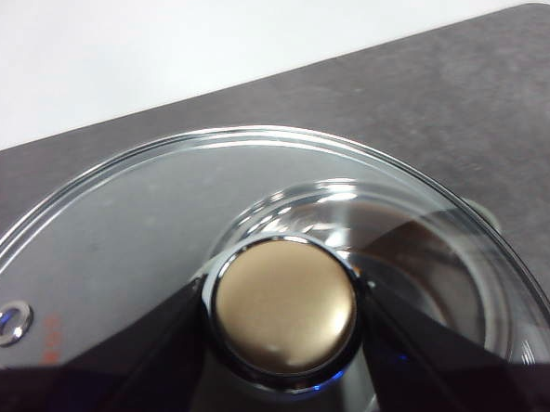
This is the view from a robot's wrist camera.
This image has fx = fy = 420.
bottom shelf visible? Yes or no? no
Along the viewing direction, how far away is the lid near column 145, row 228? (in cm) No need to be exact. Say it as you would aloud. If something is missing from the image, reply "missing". nineteen centimetres
